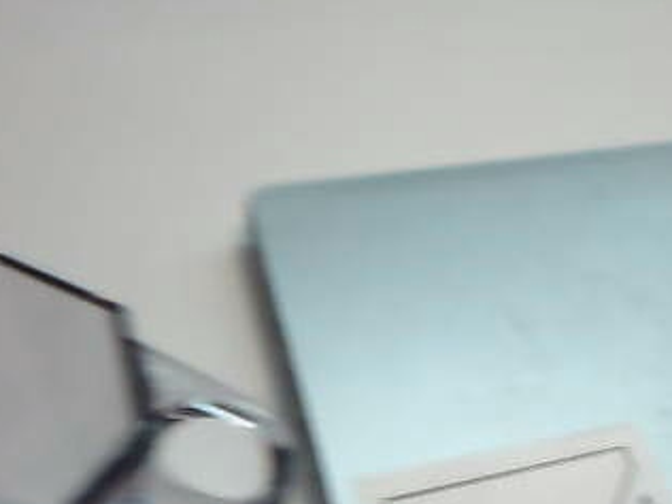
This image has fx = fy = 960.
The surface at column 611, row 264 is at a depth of 34.0 cm.
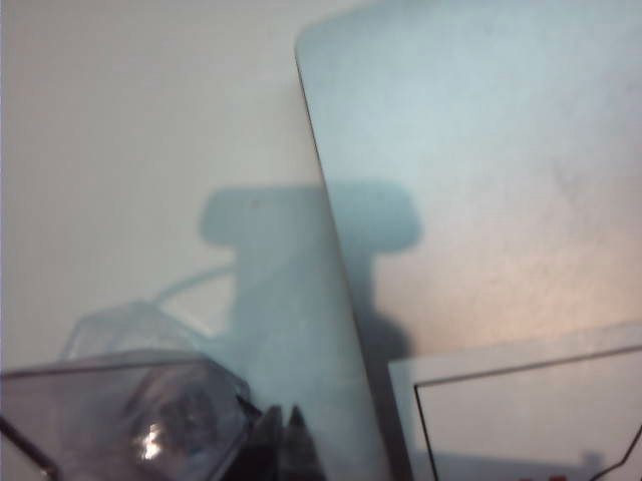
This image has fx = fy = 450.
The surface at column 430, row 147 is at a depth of 15.8 cm.
